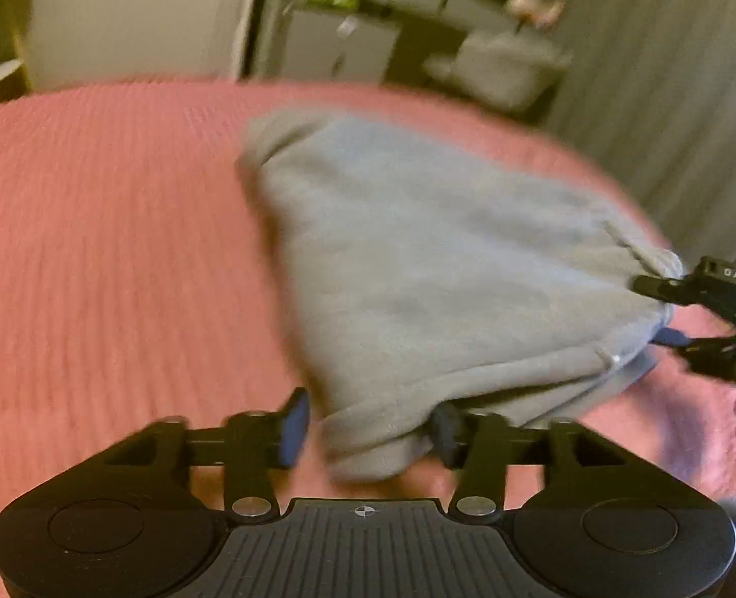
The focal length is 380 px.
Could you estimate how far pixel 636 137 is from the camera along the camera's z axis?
1.044 m

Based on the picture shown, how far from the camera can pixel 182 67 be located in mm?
1301

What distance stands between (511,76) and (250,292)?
1.394 metres

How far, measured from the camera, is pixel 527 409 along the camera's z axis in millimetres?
167

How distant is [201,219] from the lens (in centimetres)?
23.1

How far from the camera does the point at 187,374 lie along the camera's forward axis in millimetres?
159

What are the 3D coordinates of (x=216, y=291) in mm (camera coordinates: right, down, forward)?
(-82, -4, 195)

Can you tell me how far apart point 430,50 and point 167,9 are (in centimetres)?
109.9

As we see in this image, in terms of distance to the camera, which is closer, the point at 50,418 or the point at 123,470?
the point at 123,470

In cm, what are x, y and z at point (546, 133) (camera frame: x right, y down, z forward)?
(77.7, -72.5, 143.4)

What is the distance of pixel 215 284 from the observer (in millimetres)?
199

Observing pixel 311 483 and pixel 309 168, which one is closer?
pixel 311 483

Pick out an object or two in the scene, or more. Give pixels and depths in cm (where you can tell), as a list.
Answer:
- pale pleated curtain (668, 95)
- grey cabinet (332, 44): 113.9 cm

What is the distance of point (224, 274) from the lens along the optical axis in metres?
0.205

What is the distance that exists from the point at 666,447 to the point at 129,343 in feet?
1.255

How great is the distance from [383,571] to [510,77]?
1.504m

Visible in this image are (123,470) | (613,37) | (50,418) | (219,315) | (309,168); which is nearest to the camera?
(123,470)

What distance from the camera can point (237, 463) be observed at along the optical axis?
2.94 inches
